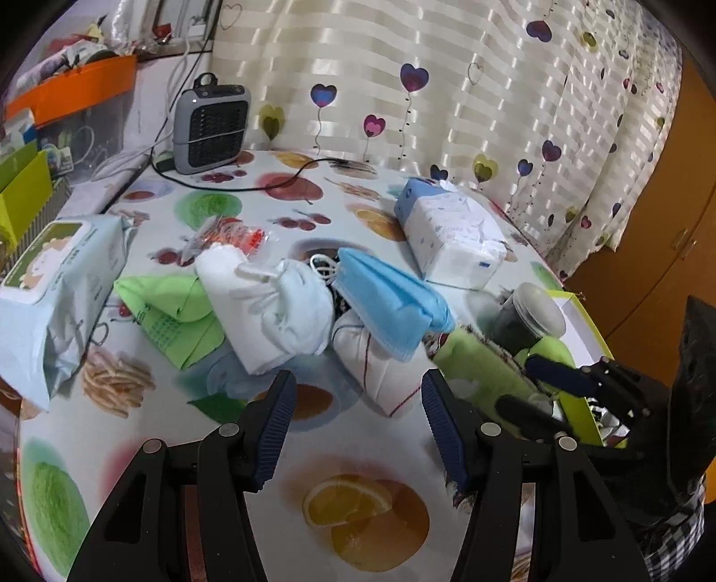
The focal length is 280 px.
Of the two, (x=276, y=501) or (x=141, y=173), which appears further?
(x=141, y=173)

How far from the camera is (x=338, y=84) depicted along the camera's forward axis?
369 mm

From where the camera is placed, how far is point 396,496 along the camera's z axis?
0.143 metres

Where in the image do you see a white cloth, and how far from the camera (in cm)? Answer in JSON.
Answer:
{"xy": [277, 304], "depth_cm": 15.8}

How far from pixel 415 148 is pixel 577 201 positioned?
2.176 feet

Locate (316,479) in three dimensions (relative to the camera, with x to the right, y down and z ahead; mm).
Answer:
(-24, 104, 139)

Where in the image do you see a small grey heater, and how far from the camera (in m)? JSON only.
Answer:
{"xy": [210, 129], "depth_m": 0.280}

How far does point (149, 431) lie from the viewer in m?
0.122

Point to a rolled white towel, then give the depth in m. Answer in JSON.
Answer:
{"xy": [372, 371], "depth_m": 0.163}

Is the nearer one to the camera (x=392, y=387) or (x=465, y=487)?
(x=465, y=487)

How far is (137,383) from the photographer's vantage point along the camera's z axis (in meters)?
0.137

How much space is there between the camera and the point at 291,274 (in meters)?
0.161

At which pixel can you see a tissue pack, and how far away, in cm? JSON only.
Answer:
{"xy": [452, 237], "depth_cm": 24.9}

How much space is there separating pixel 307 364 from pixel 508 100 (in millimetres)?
663

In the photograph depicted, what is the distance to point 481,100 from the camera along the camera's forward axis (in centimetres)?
42.3

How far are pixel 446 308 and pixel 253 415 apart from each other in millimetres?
111

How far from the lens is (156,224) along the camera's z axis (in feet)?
0.769

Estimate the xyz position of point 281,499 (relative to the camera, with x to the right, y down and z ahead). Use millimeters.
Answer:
(-43, 112, 125)

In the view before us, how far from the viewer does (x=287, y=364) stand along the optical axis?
0.186m

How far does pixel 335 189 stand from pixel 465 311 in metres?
0.251

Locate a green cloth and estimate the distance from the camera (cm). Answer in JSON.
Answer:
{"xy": [174, 308], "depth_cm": 16.3}

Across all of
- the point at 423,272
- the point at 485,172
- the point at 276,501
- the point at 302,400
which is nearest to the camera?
the point at 276,501
